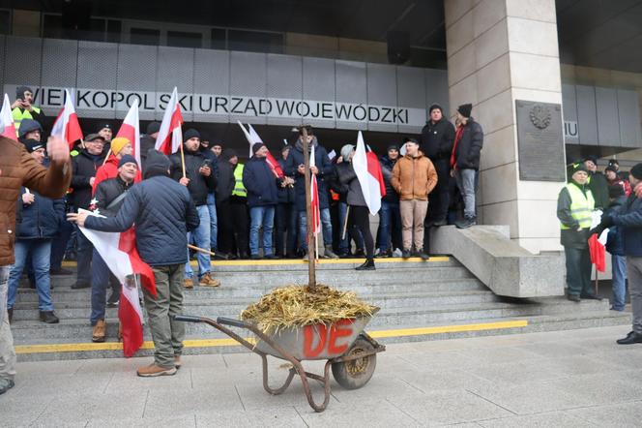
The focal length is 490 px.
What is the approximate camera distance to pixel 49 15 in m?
12.6

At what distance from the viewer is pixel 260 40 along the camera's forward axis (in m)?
14.5

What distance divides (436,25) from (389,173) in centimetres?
788

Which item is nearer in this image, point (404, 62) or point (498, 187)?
point (498, 187)

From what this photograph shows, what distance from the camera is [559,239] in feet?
32.2

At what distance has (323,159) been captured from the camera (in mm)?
9297

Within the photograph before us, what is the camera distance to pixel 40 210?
6.13 m

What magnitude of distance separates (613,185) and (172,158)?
8.81 meters

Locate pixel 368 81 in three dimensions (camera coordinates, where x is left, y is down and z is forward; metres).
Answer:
(-1.36, -3.75, 14.02)

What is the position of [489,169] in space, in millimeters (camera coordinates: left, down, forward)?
(-3556, -927, 10391)

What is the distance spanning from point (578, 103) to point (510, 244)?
9.09 meters

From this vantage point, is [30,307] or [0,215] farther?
[30,307]

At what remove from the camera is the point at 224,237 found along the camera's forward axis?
9.27 m

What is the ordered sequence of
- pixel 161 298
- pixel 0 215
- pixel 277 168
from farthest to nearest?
pixel 277 168 → pixel 161 298 → pixel 0 215

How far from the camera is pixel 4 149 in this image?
13.1 ft

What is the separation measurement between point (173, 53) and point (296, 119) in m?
3.58

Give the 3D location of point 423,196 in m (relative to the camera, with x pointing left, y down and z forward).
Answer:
(-1.84, -0.32, 8.81)

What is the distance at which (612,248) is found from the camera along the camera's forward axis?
8.46m

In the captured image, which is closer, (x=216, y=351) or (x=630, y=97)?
(x=216, y=351)

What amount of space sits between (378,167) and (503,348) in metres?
3.99

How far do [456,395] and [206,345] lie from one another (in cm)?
299

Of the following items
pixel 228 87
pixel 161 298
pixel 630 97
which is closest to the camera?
pixel 161 298

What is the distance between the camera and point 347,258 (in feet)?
30.8
